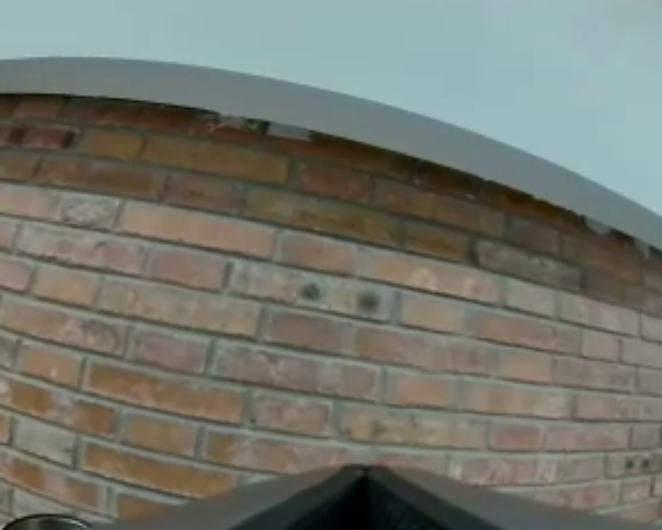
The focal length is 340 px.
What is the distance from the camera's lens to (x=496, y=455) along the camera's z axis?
457 mm

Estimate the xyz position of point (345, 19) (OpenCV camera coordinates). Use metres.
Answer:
(0.014, -0.334, 0.425)

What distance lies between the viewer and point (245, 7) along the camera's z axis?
1.349 feet

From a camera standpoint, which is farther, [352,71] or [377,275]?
[377,275]

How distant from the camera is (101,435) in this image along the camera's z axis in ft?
1.332

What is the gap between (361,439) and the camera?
1.456ft

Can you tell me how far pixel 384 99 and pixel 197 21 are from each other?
0.868 ft

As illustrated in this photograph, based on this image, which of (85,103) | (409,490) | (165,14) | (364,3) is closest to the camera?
(409,490)

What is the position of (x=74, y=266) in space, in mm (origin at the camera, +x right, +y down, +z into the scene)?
(-377, -6, 455)

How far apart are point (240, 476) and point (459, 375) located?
0.349m

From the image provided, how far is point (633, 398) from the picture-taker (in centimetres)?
51.0

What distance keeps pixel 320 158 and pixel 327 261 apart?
0.163m

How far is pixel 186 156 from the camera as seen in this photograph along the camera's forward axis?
1.666ft

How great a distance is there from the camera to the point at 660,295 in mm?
572

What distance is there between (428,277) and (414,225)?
0.277ft

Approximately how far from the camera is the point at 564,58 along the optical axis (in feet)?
1.565

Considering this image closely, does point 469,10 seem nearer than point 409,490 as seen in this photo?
No

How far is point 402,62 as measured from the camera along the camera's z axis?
0.420m

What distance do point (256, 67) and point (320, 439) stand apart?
0.486 metres

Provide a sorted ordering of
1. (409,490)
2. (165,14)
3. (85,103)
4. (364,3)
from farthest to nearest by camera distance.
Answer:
(85,103) → (364,3) → (165,14) → (409,490)

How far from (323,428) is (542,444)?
0.376 m

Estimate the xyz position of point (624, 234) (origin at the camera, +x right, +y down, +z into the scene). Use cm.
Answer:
(61.4, -8.1, 58.6)
